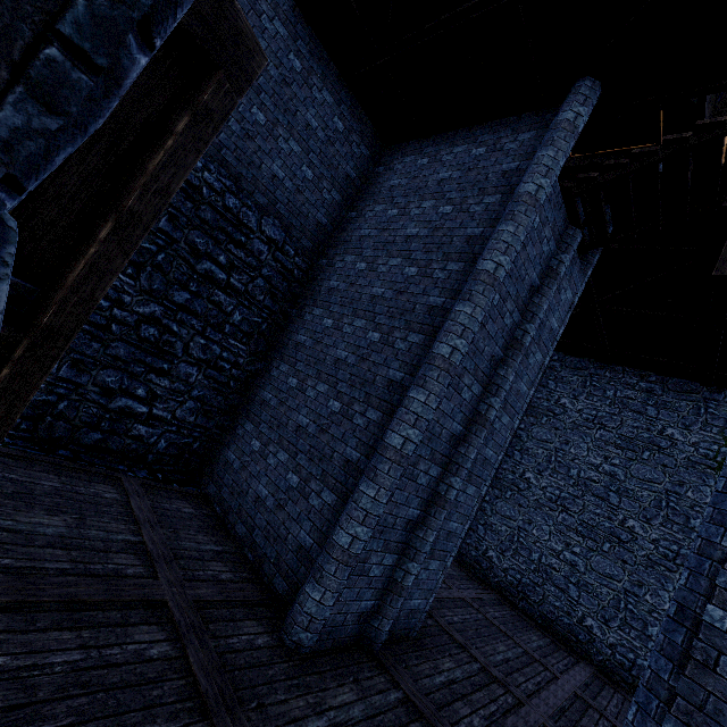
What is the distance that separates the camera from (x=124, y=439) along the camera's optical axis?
695 cm

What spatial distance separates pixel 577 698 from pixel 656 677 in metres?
6.31

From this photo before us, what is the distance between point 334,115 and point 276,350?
585 centimetres

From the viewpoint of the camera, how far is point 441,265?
670cm

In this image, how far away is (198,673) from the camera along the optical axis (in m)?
3.60

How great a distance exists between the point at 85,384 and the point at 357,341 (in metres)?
4.83

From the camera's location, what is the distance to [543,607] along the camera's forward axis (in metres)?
12.6

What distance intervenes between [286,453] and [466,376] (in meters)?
3.62

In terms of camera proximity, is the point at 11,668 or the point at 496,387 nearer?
the point at 11,668

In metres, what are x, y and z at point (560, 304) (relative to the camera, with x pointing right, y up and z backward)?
(4.01, 1.19, -7.40)

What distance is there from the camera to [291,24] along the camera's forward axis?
25.1 ft

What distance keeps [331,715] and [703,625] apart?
4022mm

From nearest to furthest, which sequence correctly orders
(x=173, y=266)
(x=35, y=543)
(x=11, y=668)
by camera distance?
(x=11, y=668) < (x=35, y=543) < (x=173, y=266)

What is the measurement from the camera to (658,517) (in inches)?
468

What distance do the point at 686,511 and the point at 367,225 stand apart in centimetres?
1325

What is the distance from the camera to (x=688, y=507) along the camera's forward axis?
37.9 ft

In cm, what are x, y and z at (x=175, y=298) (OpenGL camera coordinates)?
(-363, 126, -703)

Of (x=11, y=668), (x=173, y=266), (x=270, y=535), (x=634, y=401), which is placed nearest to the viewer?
(x=11, y=668)

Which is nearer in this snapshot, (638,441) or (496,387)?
(496,387)

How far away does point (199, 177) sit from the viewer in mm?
6902

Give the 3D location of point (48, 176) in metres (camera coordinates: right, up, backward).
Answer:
(-0.94, 0.56, -1.08)

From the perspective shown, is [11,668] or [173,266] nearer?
[11,668]

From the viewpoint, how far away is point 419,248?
7.27 meters
